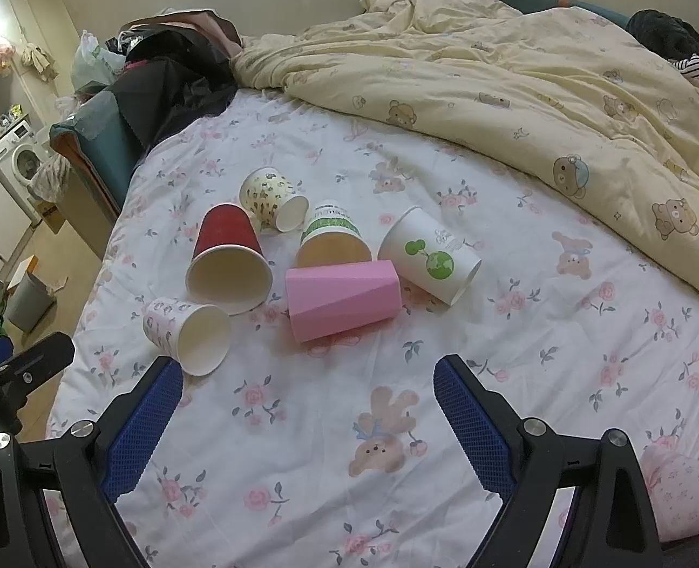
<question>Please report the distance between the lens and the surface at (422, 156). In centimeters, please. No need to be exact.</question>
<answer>approximately 45 centimeters</answer>
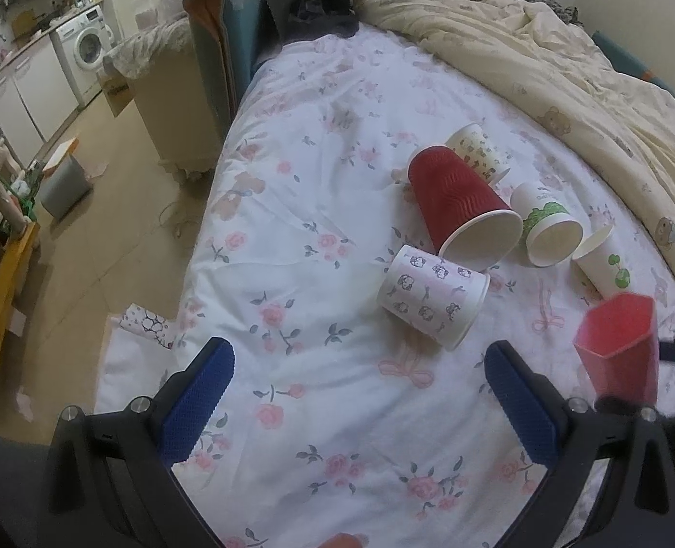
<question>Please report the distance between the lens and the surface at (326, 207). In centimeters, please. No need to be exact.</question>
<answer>approximately 30 centimeters</answer>
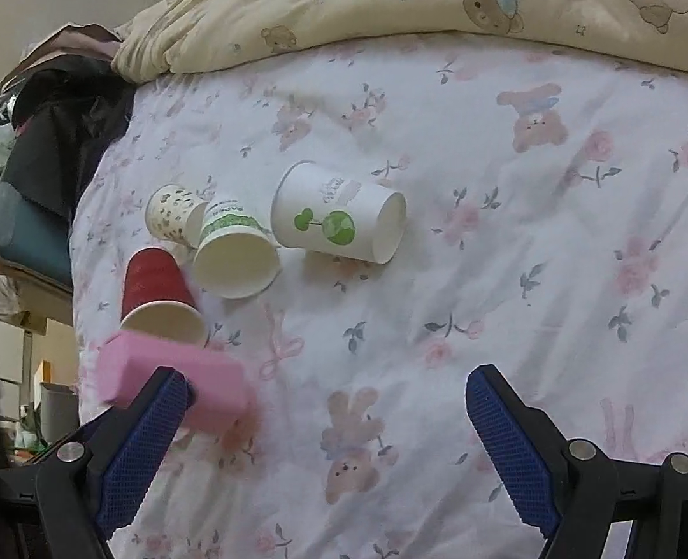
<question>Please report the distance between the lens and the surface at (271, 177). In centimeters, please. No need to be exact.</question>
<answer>approximately 40 centimeters</answer>
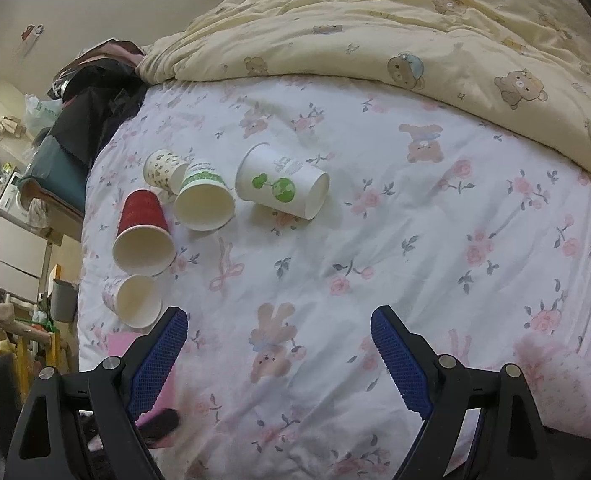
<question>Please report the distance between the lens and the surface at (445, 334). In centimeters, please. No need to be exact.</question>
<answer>approximately 17 centimeters</answer>
